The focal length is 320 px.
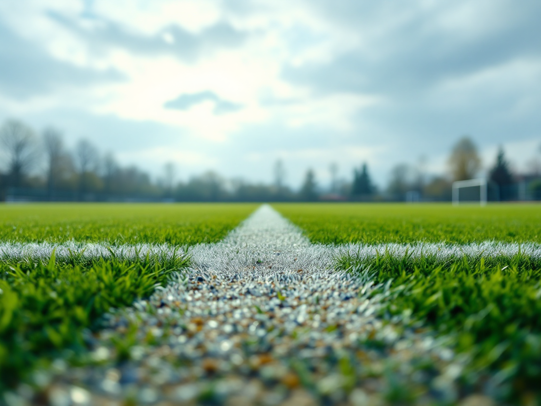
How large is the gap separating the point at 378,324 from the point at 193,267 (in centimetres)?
136

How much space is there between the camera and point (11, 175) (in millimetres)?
38598

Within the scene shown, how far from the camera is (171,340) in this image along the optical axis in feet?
4.00

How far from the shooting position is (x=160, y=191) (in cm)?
6042

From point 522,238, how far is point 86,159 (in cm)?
5482

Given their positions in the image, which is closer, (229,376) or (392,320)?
(229,376)

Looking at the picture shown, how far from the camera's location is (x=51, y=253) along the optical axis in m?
2.20

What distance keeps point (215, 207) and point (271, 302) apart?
73.0 feet

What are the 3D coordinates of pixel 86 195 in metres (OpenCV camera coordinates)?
(-27.80, -1.13, 47.97)

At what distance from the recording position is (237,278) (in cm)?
207

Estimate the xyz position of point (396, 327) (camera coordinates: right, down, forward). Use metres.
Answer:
(0.51, 0.50, 1.29)

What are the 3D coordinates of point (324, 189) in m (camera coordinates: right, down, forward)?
(10.74, -2.67, 64.42)

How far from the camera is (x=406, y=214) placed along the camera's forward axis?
11.0 meters

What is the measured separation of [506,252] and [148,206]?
88.6 feet

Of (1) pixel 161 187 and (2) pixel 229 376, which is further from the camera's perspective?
(1) pixel 161 187

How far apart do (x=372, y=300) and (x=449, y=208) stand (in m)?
21.9

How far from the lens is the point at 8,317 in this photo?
1136mm

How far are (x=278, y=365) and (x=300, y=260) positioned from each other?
4.99 ft

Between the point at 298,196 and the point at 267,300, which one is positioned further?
the point at 298,196

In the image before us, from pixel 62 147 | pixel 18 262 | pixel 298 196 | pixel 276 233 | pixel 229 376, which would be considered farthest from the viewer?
pixel 298 196

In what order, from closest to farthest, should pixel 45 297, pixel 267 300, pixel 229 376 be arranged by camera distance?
1. pixel 229 376
2. pixel 45 297
3. pixel 267 300

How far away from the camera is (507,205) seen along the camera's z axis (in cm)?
3191

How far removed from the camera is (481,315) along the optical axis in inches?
48.3
